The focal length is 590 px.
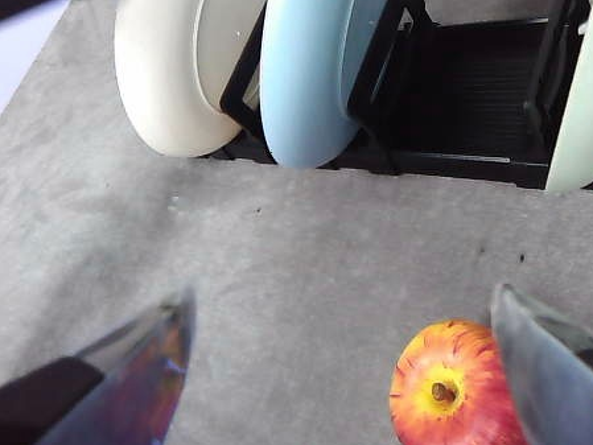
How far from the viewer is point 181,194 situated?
543 mm

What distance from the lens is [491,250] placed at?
1.125ft

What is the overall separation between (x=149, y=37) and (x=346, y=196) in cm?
16.8

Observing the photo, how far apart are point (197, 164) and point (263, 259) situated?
5.70 inches

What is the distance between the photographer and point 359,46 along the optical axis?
0.34m

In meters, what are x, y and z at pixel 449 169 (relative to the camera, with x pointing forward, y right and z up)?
(0.372, 0.098, 0.034)

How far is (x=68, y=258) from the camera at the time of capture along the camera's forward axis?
60.7cm

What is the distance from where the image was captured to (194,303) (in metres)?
0.47

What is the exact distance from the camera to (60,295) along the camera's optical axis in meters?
0.59

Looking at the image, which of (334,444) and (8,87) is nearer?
(334,444)

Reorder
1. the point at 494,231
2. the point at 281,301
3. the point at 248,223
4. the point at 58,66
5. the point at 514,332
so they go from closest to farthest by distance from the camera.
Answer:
1. the point at 514,332
2. the point at 494,231
3. the point at 281,301
4. the point at 248,223
5. the point at 58,66

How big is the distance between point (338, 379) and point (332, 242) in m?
0.09

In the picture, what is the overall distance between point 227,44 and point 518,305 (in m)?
0.36

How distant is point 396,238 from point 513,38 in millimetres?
154

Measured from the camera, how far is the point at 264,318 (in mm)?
424

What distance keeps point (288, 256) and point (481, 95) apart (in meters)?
0.18

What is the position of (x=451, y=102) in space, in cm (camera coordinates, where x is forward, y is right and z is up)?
(39.9, 10.6, 8.3)

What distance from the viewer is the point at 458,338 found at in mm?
267

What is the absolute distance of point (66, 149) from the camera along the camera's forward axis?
0.71 meters

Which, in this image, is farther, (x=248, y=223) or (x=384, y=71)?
(x=248, y=223)

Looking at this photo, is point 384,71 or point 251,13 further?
point 251,13

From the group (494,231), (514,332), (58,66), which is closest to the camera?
(514,332)

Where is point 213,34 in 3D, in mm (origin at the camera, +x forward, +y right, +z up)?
(416, -58, 131)
